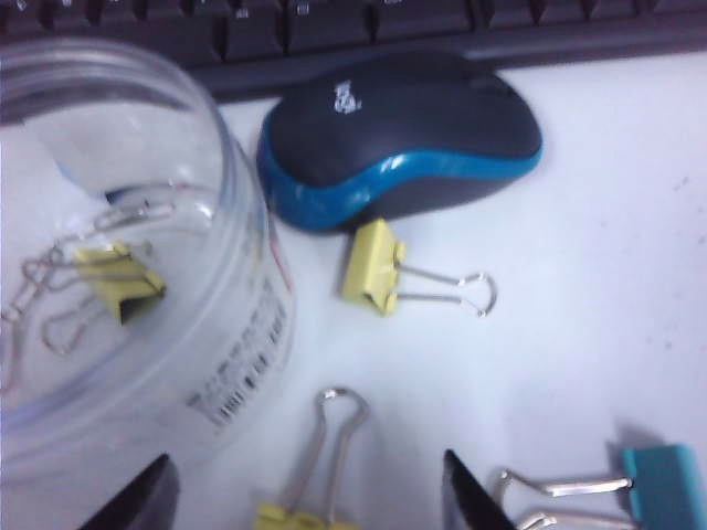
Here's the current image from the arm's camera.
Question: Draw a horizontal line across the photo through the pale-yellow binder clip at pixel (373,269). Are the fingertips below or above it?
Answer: Below.

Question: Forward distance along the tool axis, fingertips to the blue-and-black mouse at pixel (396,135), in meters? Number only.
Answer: 0.084

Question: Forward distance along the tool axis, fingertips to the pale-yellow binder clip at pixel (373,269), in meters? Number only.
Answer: 0.065

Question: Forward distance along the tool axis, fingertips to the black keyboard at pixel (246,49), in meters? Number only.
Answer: 0.146

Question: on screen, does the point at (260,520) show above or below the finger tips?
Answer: Below.

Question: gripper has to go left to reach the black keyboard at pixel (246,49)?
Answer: Yes.

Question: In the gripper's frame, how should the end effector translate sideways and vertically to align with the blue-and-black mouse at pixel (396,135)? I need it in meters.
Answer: right: 0.018, up: 0.036

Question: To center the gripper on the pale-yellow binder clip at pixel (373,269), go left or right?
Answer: right

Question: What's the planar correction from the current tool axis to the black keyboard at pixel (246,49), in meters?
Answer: left: 0.038, up: 0.050

